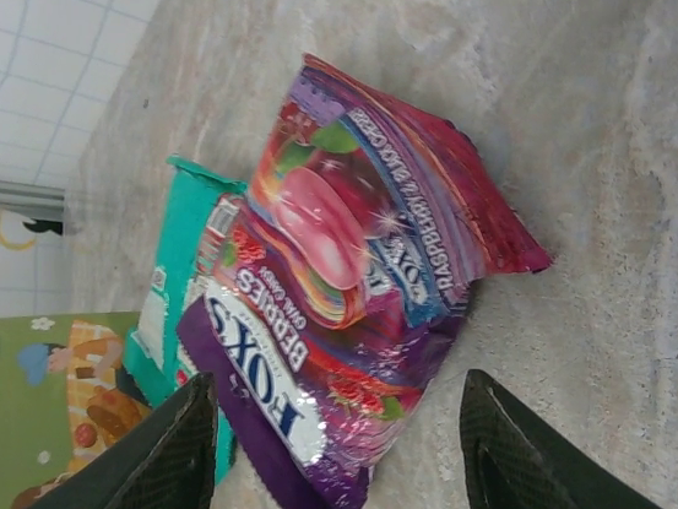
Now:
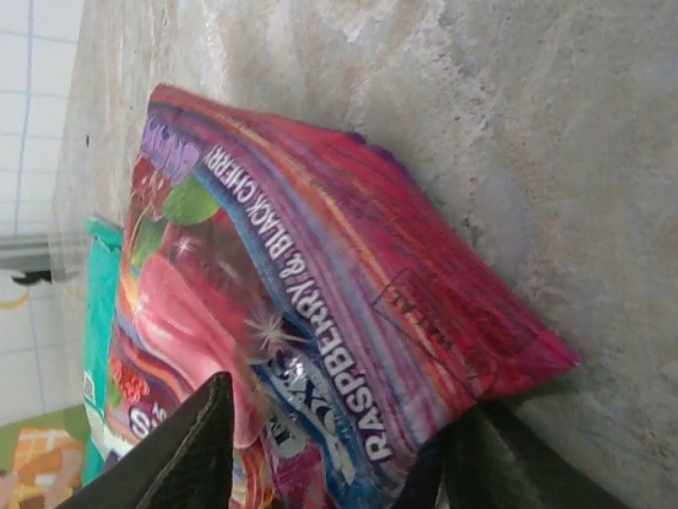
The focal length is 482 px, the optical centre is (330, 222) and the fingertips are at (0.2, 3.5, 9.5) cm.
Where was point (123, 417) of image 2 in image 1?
[231, 274]
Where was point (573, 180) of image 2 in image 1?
[531, 132]
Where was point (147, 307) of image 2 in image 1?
[288, 199]
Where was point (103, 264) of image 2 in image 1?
[188, 186]
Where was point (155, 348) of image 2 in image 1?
[283, 227]
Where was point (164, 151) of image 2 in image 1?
[312, 101]
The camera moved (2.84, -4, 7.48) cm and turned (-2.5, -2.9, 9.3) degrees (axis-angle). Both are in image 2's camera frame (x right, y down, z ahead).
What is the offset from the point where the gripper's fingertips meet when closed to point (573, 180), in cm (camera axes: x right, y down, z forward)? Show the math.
Same point in image 1: (531, 132)
Lens distortion: small
Corrected for the turn = (531, 132) rotated by (2.5, 2.9, -9.3) degrees = (543, 73)
Parallax in y = 73 - 180 = -107 px
Pixels from centre = 73 - 222 = -149 px
Depth = (focal length × move down - pixels from centre × move ahead) / parallax = (482 × (-4) - (-149) × 7.48) / (-107) = (-1928 - (-1114.52)) / (-107) = -813.48 / (-107) = 7.6 cm
Right of the camera = (x - centre x) × depth / focal length = (573 - 330) × 7.6 / 482 = 3.8 cm
Down from the camera = (y - centre y) × depth / focal length = (180 - 222) × 7.6 / 482 = -0.7 cm
Offset = (right, down, depth) - fingertips = (3.8, -0.7, 7.6) - (0.2, 3.5, 9.5) = (3.6, -4.2, -1.9) cm
Between the fingers? no
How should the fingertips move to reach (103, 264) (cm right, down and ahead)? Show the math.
Same point in image 1: (188, 186)
Lens distortion: small
Corrected for the turn = (188, 186) rotated by (2.5, 2.9, -9.3) degrees = (208, 187)
Parallax in x = 208 - 103 = 105 px
Pixels from centre = 208 - 330 = -122 px
Depth = (focal length × move right - pixels from centre × move ahead) / parallax = (482 × 2.84 - (-122) × 7.48) / 105 = (1368.88 - (-912.56)) / 105 = 2281.44 / 105 = 21.7 cm
Right of the camera = (x - centre x) × depth / focal length = (103 - 330) × 21.7 / 482 = -10.2 cm
Down from the camera = (y - centre y) × depth / focal length = (264 - 222) × 21.7 / 482 = 1.9 cm
Offset = (right, down, depth) - fingertips = (-10.2, 1.9, 21.7) - (0.2, 3.5, 9.5) = (-10.4, -1.6, 12.2) cm
Between the fingers? no
